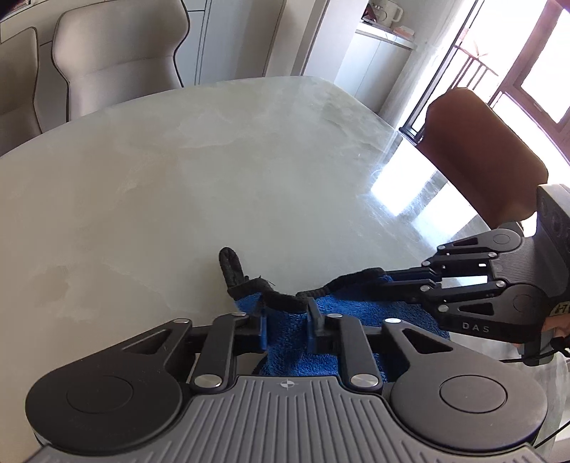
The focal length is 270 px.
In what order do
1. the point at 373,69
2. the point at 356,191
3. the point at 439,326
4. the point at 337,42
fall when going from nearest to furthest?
the point at 439,326 < the point at 356,191 < the point at 337,42 < the point at 373,69

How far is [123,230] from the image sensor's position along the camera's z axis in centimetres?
18.9

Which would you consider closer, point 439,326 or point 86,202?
point 439,326

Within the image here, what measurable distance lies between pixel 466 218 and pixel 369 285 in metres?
0.264

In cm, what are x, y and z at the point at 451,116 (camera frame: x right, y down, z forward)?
(49.7, -37.2, 62.7)

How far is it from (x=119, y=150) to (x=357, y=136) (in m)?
0.321

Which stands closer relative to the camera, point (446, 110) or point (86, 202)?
point (86, 202)

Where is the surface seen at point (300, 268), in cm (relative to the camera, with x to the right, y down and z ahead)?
(1.2, 2.3, 21.5)

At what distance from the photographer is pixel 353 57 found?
132.2cm

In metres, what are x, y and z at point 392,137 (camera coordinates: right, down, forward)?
(0.182, -0.176, 0.406)

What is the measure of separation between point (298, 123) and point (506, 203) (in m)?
0.694

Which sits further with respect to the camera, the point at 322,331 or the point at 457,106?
the point at 457,106

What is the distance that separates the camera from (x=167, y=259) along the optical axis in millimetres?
188

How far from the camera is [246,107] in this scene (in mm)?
336

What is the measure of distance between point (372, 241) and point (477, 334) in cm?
14.2

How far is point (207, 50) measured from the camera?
917mm

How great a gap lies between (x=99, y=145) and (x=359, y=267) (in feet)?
1.004

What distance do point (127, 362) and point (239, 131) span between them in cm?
29.0

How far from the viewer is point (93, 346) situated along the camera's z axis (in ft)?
0.445

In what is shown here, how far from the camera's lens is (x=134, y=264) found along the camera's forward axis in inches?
7.00

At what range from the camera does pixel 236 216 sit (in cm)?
22.7

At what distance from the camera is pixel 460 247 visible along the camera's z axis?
0.629ft

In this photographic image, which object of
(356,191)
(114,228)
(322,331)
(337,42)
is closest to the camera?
(322,331)
